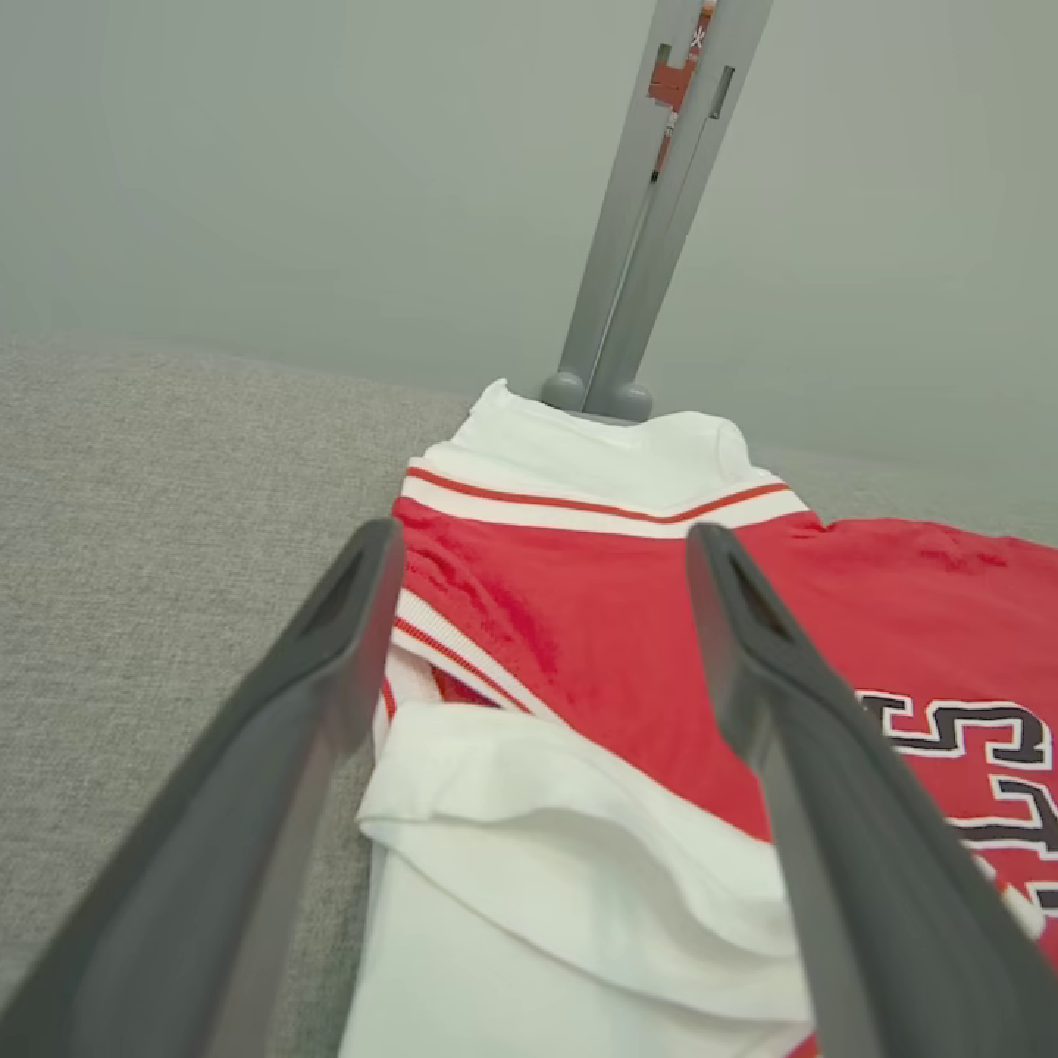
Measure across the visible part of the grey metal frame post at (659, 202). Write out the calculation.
Actual span ≈ 7.2 cm
Edge pixels: (607, 187), (693, 212)
Span in the image = √((693 - 607)² + (212 - 187)²) = 90 px
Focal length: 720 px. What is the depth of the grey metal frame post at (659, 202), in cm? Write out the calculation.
Depth = focal length · actual span / span in the image = 720 · 7.2 / 90 = 57.6 cm
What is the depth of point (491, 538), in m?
0.232
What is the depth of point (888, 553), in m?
0.277
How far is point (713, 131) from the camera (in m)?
0.536
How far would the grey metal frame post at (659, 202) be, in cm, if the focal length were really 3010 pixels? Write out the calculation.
Depth = focal length · actual span / span in the image = 3010 · 7.2 / 90 = 240.8 cm
